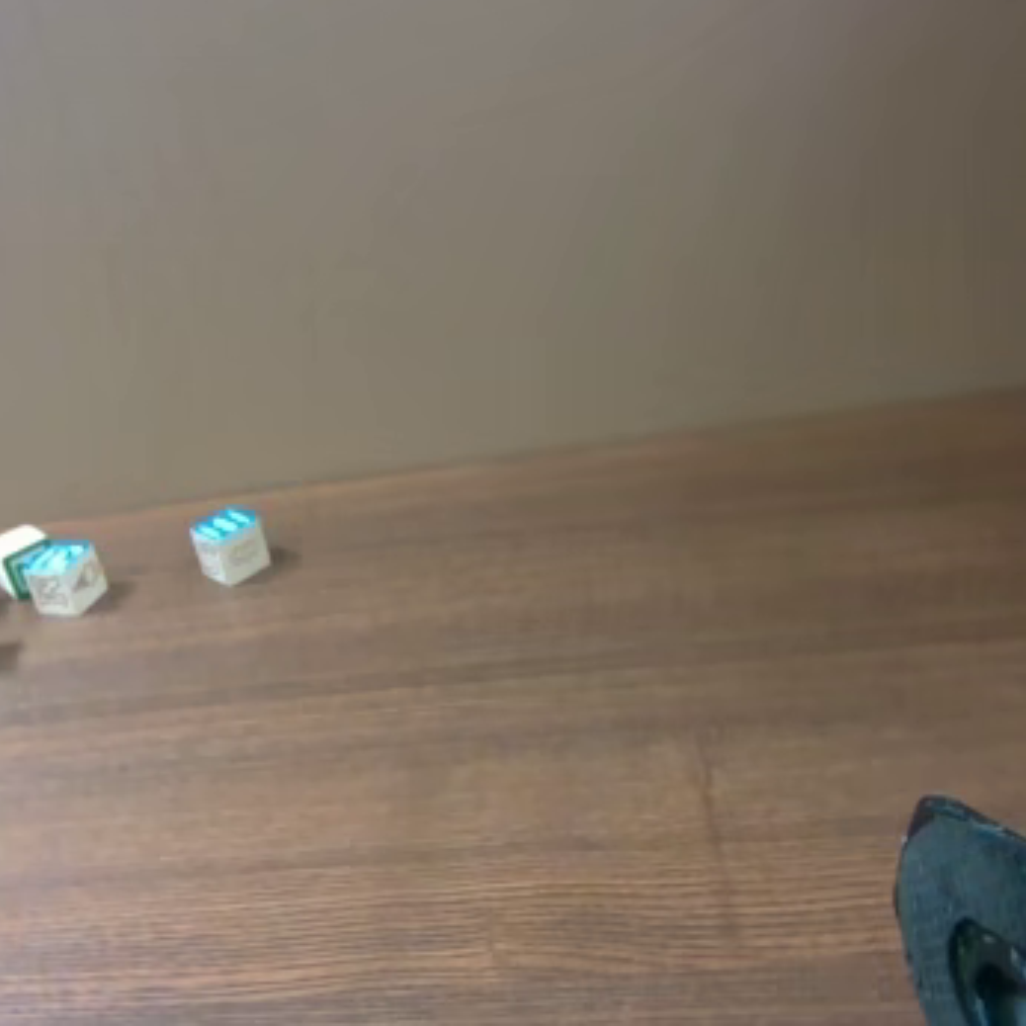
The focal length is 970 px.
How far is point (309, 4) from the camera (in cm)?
51.5
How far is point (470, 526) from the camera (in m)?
0.553
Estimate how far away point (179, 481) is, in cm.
65.0
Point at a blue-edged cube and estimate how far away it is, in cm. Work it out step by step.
Position in the image: (66, 576)
Edges: (25, 578), (105, 578)
Size in the image = 105 - 25 = 80 px
True size ≈ 4.2 cm
Depth = focal length * true size / size in the image = 970 * 4.2 / 80 = 50.9 cm
